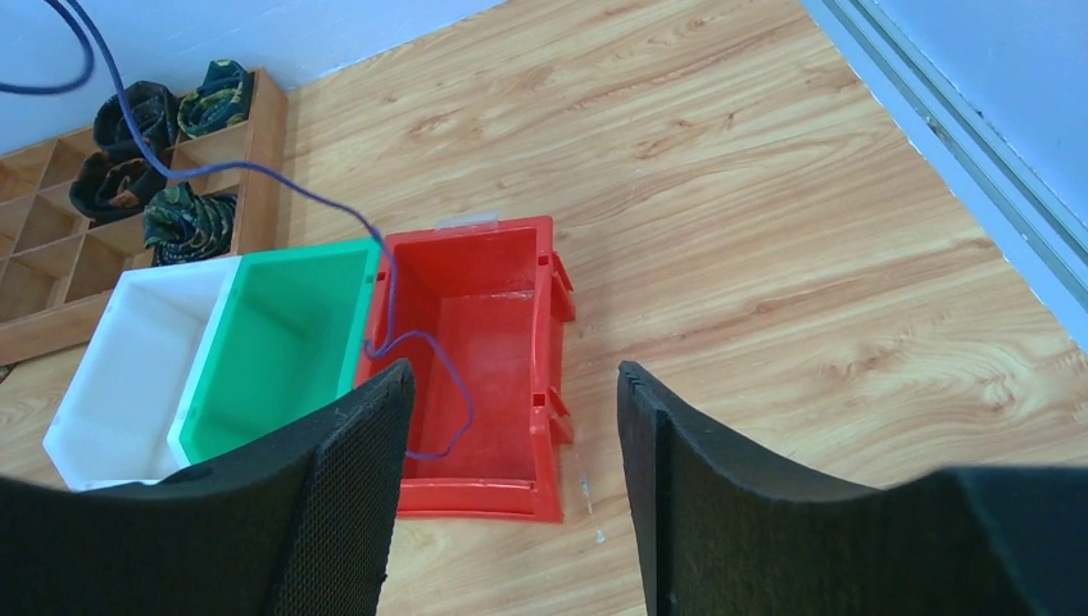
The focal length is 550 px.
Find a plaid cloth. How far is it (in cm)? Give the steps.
Location: (213, 108)
Edge pixels: (192, 137), (244, 69)
Apparent size = √((244 − 192)² + (137 − 69)²) = 86 px
Actual size ≈ 8.7 cm
Depth = focal length × actual size / apparent size = 550 × 8.7 / 86 = 55.6 cm
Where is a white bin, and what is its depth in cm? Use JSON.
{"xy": [107, 449], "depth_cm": 41.2}
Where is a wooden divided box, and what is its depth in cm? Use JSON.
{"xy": [66, 257], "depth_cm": 54.5}
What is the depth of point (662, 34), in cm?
51.6
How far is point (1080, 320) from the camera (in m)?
0.33
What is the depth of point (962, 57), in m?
0.44
